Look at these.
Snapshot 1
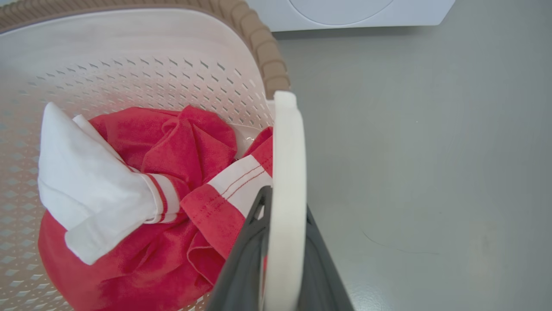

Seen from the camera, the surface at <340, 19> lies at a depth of 21.6 centimetres.
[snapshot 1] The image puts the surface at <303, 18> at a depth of 21.7 centimetres.
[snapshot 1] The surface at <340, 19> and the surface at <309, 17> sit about 3.3 centimetres from each other.
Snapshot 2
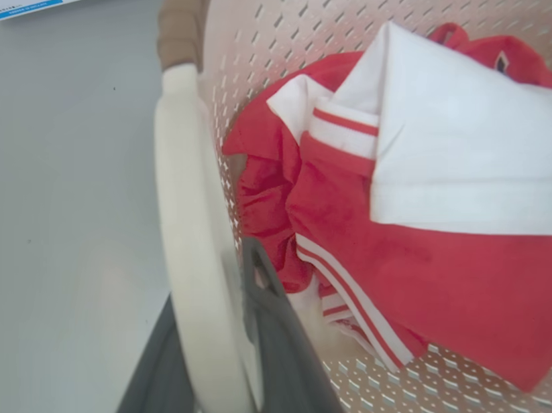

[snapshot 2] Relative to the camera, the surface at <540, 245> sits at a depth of 13.7 centimetres.
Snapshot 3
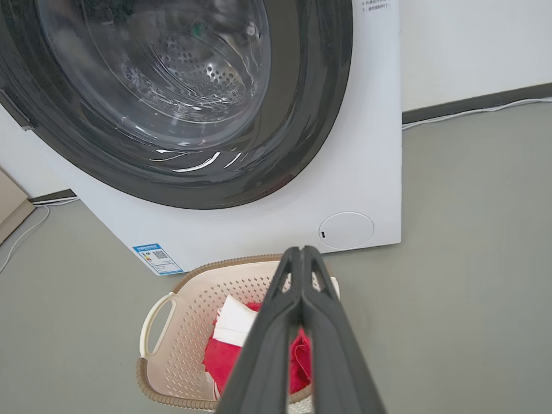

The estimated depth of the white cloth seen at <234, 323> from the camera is 46.4 centimetres.
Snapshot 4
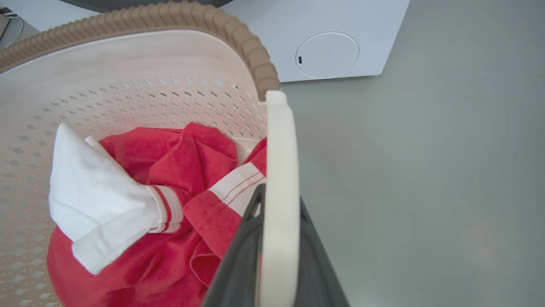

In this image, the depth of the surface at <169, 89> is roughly 19.7 centimetres.
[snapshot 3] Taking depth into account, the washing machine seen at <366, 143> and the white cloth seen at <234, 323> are 35.8 centimetres apart.
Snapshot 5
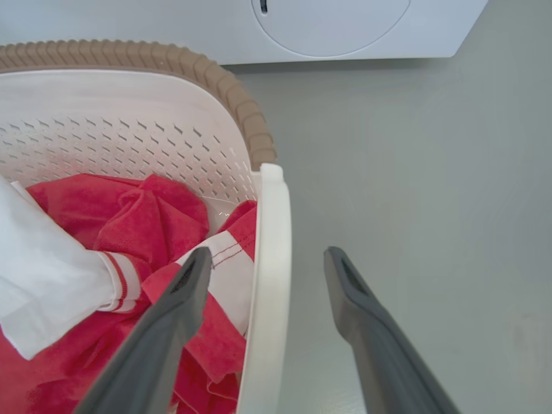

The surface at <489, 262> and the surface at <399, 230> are 7.8 centimetres apart.
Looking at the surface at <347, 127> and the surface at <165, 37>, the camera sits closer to the surface at <165, 37>.
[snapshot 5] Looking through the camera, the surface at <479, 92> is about 27.5 centimetres away.
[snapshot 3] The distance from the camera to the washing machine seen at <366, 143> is 43.5 centimetres.
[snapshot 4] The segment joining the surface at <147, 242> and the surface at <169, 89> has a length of 13.5 centimetres.
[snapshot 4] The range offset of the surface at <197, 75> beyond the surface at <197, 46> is 2.4 centimetres.
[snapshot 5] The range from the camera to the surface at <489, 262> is 25.0 centimetres.
